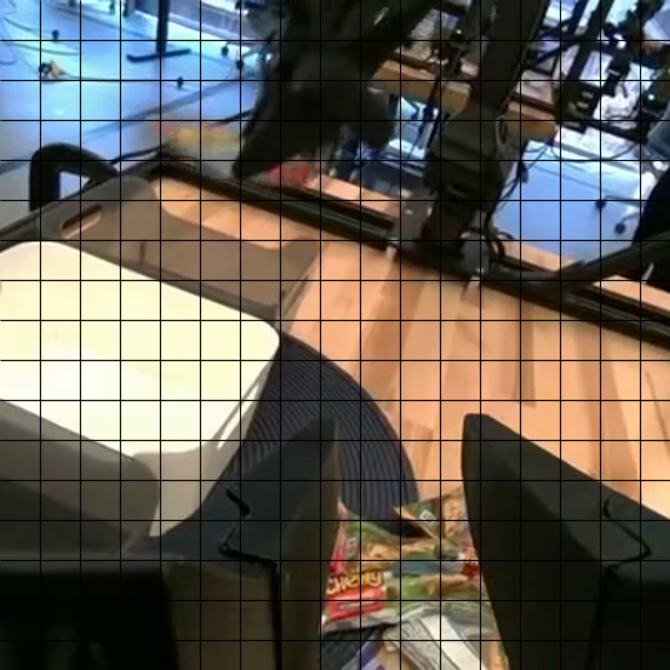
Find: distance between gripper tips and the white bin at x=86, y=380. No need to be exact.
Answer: 15 in
